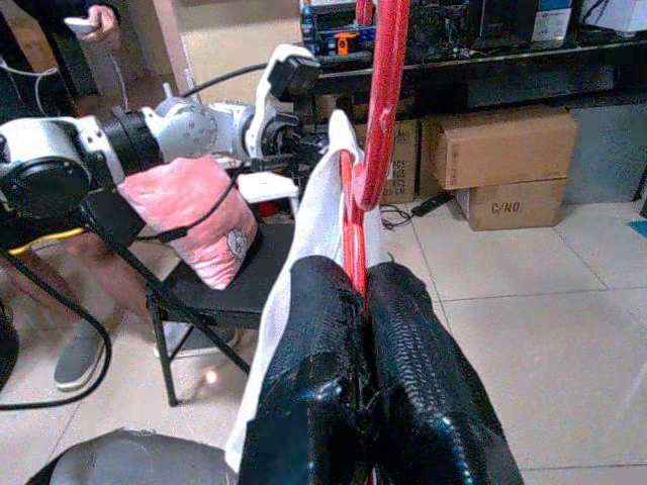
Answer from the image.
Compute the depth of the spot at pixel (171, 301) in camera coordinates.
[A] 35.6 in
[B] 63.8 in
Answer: [A]
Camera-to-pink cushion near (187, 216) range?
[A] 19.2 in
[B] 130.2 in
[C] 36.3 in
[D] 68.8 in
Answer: [C]
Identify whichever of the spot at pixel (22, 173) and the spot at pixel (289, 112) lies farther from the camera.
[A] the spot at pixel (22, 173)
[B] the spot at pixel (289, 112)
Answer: [B]
